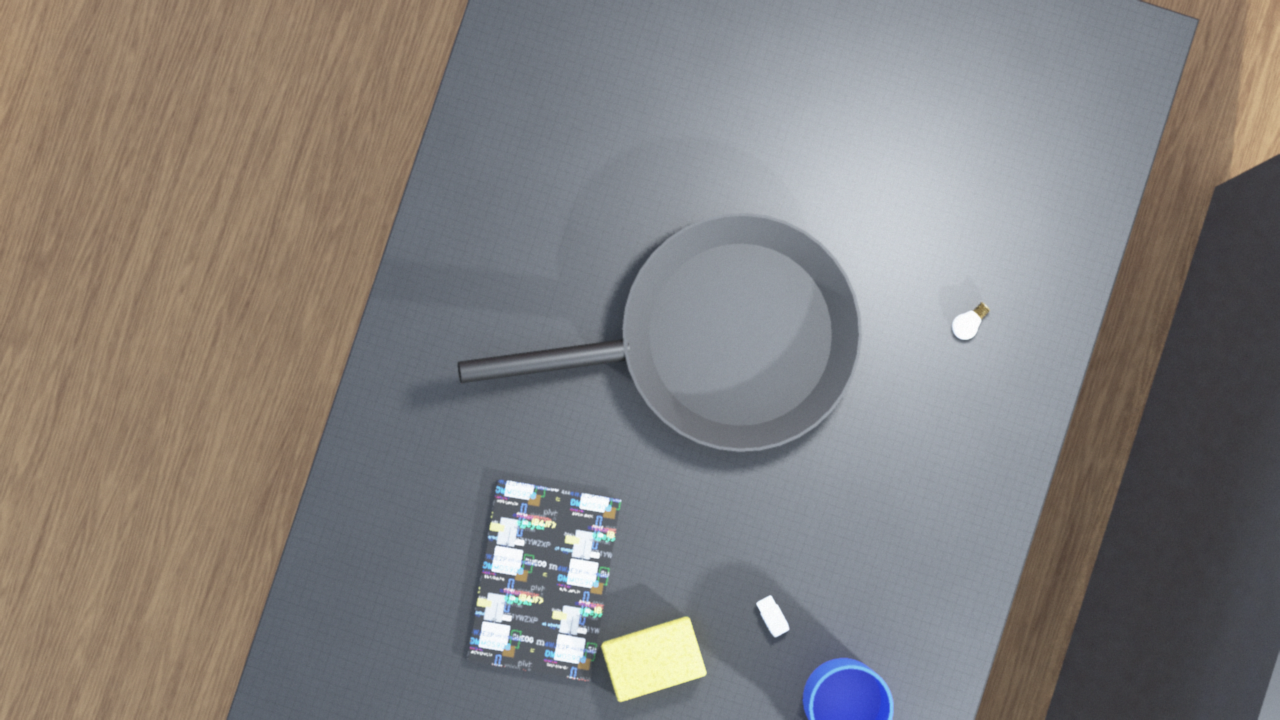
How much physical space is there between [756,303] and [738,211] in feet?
0.317

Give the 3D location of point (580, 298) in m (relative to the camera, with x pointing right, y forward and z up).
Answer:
(-0.061, 2.479, 0.063)

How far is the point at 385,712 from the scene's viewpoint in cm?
245.8

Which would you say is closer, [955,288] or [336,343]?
[955,288]

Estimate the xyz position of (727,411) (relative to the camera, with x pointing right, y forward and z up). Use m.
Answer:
(0.089, 2.469, -0.052)

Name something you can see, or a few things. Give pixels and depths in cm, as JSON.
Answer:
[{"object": "sponge", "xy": [653, 658], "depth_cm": 242.5}, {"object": "pan", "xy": [726, 334], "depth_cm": 247.3}]

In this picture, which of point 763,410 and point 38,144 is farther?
point 38,144

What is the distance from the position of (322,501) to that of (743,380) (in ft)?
1.464

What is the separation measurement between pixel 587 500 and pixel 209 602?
3.493 feet

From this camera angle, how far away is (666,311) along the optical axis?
247.5 cm

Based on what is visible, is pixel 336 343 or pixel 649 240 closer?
pixel 649 240

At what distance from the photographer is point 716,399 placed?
2.470 meters

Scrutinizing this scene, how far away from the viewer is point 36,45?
339.4cm

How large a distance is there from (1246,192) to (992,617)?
0.951 m

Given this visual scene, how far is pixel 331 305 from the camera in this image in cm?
337.5

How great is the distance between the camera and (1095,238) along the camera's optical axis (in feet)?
8.143

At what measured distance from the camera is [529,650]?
245.1cm

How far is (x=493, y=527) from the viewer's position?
8.063 ft
